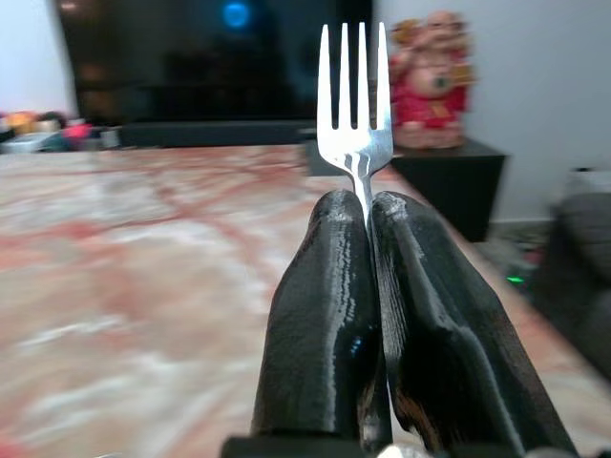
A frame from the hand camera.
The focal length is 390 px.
The depth of the spot at pixel (185, 361) is 9.3 in.
Looking at the spot at pixel (229, 194) and the spot at pixel (222, 398), what sits nearer the lens is the spot at pixel (222, 398).
The spot at pixel (95, 247) appears at a camera distance of 14.7 in.
Of the spot at pixel (415, 273) and the spot at pixel (252, 299), the camera is farther from the spot at pixel (252, 299).
The depth of the spot at pixel (289, 280) is 2.7 in.
Measured in 3D, the distance from the spot at pixel (415, 273) to the spot at pixel (95, 247) is 15.0 in.
